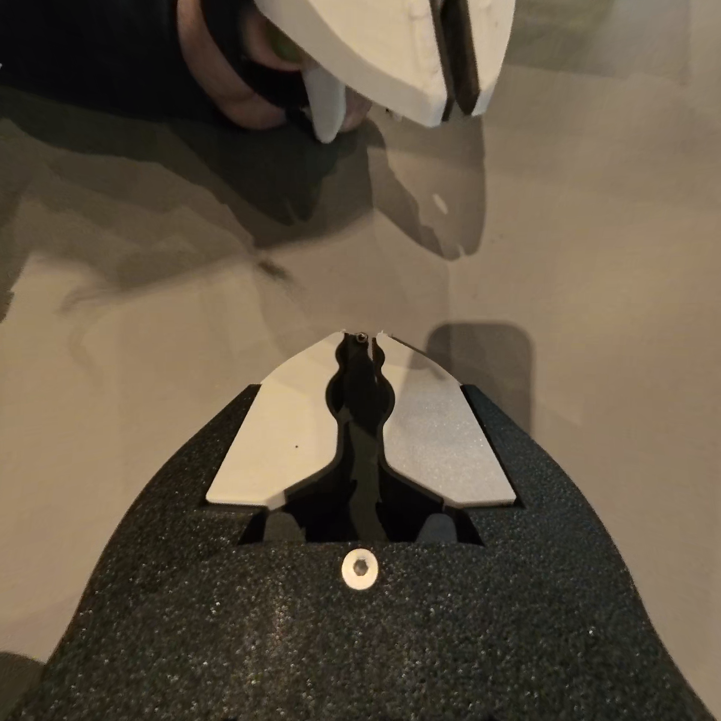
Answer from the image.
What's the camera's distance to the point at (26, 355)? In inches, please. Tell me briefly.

The point at (26, 355) is at a depth of 5.9 inches.

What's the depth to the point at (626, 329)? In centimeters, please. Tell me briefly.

The depth of the point at (626, 329) is 14.6 centimeters.

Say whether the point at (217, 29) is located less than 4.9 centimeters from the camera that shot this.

No

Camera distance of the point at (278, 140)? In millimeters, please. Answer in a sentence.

The z-distance from the camera to the point at (278, 140) is 180 millimeters.

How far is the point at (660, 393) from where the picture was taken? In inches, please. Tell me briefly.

The point at (660, 393) sits 5.4 inches from the camera.

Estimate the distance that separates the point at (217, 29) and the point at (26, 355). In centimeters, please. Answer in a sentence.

In the real scene, the point at (217, 29) and the point at (26, 355) are separated by 16.6 centimeters, point to point.

